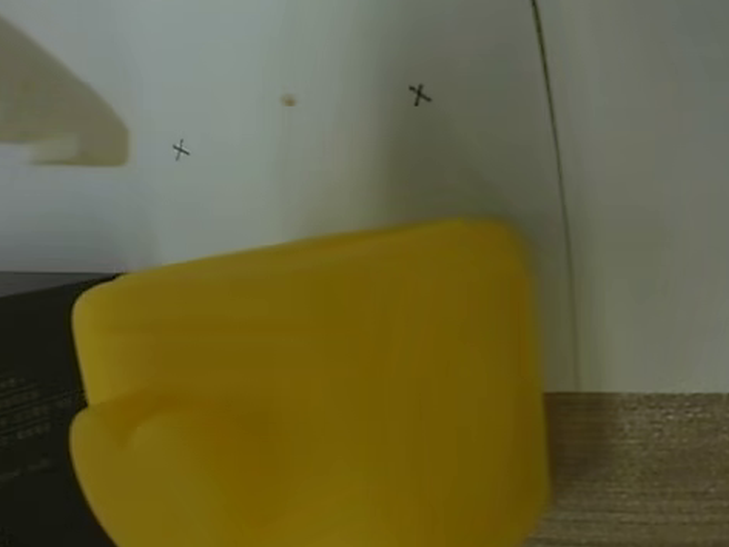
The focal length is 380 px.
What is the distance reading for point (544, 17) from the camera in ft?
0.30

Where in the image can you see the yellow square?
[313, 422]

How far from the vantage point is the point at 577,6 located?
0.09 metres

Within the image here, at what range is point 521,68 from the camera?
3.88 inches

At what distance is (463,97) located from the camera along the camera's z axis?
104mm

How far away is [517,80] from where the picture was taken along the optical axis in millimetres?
100

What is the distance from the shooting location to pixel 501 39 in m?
0.10
